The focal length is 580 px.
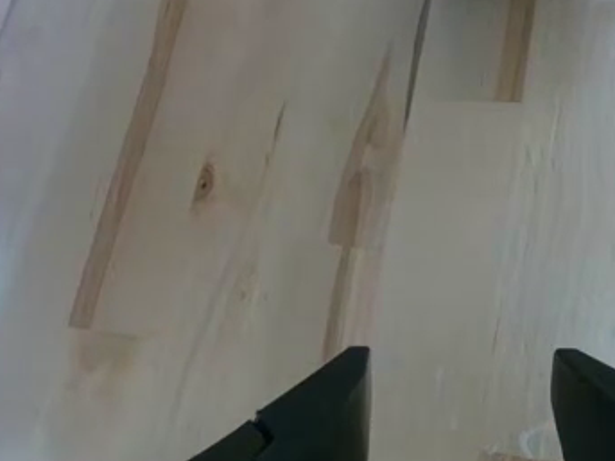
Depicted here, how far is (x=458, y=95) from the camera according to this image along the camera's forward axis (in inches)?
10.18

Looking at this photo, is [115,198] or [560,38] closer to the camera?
[560,38]

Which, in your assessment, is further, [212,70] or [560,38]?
[212,70]

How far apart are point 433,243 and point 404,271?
0.056 ft

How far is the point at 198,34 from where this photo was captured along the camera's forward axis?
32.2 cm

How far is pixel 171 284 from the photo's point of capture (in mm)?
276

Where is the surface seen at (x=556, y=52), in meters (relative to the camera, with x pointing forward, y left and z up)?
(0.249, -0.111, 0.080)

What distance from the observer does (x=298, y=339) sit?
9.67 inches

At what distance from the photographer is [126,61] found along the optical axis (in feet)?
1.091

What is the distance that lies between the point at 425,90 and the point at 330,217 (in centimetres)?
7.3

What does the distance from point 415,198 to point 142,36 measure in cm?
18.0

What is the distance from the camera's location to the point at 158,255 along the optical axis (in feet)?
0.931

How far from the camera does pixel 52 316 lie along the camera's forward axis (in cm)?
29.2

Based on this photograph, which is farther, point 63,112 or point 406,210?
point 63,112

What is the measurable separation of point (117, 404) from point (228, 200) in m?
0.102

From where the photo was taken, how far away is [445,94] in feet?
0.856

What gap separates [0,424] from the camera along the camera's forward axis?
282 mm

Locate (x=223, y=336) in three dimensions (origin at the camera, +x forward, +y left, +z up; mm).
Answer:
(258, 35, -46)

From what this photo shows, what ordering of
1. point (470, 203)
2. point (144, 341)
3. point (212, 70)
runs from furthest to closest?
point (212, 70)
point (144, 341)
point (470, 203)

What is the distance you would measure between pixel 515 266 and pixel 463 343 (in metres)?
0.038

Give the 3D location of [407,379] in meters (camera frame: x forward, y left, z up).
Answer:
(0.224, -0.040, -0.059)

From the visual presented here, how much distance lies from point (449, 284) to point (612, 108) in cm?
10.3

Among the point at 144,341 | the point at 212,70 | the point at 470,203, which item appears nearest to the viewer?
the point at 470,203
